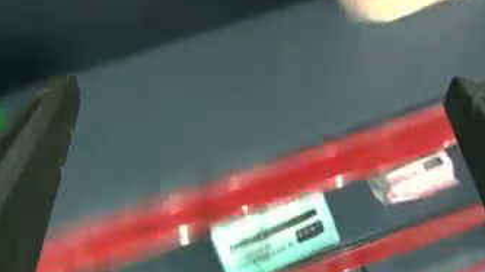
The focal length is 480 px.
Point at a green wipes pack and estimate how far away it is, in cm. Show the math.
Pixel: (277, 236)
Edge pixels: (220, 259), (331, 217)
Size in the image = sqrt((331 - 220)^2 + (259 - 217)^2) = 119 px
Actual size ≈ 17.1 cm
Distance = focal length * actual size / size in the image = 480 * 17.1 / 119 = 69.0 cm
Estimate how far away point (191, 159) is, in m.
0.369
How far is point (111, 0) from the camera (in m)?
0.474
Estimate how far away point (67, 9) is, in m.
0.477
